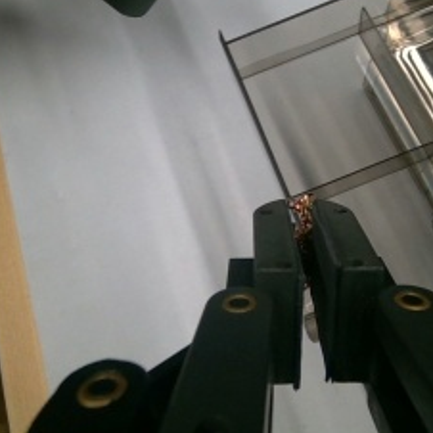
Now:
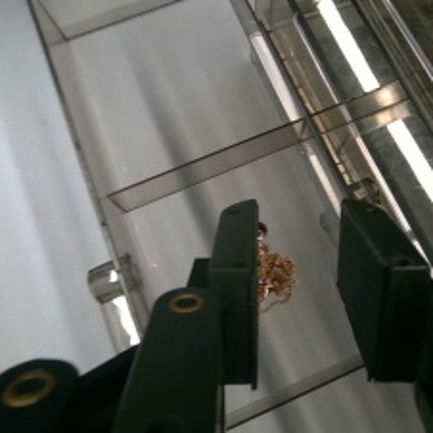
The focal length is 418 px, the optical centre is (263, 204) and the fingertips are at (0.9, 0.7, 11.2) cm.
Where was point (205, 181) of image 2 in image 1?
[331, 197]
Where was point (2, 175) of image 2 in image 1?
[165, 186]
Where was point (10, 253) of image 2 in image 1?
[174, 248]
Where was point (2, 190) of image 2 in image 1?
[166, 198]
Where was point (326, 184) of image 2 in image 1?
out of view
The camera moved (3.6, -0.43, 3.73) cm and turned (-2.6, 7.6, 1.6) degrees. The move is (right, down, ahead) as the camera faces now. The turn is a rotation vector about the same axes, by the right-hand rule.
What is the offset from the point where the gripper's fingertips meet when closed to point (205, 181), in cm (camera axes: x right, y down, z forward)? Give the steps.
In image 1: (331, 197)
Lens distortion: small
Corrected for the turn = (331, 197) rotated by (2.6, -7.6, -1.6) degrees = (275, 177)
Shift in x = 275 - 205 = 70 px
Pixels from centre = 275 - 263 = 12 px
Depth = (focal length * move right - pixels from centre * move ahead) / shift = (418 * 3.6 - 12 * 3.73) / 70 = (1504.8 - 44.76) / 70 = 1460.04 / 70 = 20.9 cm
Right of the camera = (x - centre x) * depth / focal length = (205 - 263) * 20.9 / 418 = -2.9 cm
Down from the camera = (y - centre y) * depth / focal length = (181 - 204) * 20.9 / 418 = -1.1 cm
Offset = (right, down, depth) - fingertips = (-2.9, -1.1, 20.9) - (0.9, 0.7, 11.2) = (-3.8, -1.8, 9.7) cm
Is that point where the fingertips would close? no
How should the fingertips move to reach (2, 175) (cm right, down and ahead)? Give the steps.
In image 1: (165, 186)
Lens distortion: small
Corrected for the turn = (165, 186) rotated by (2.6, -7.6, -1.6) degrees = (103, 169)
Shift in x = 103 - 2 = 101 px
Pixels from centre = 103 - 263 = -160 px
Depth = (focal length * move right - pixels from centre * move ahead) / shift = (418 * 3.6 - (-160) * 3.73) / 101 = (1504.8 - (-596.8)) / 101 = 2101.6 / 101 = 20.8 cm
Right of the camera = (x - centre x) * depth / focal length = (2 - 263) * 20.8 / 418 = -13.0 cm
Down from the camera = (y - centre y) * depth / focal length = (175 - 204) * 20.8 / 418 = -1.4 cm
Offset = (right, down, depth) - fingertips = (-13.0, -1.4, 20.8) - (0.9, 0.7, 11.2) = (-13.9, -2.1, 9.6) cm
Is that point where the fingertips would close? no
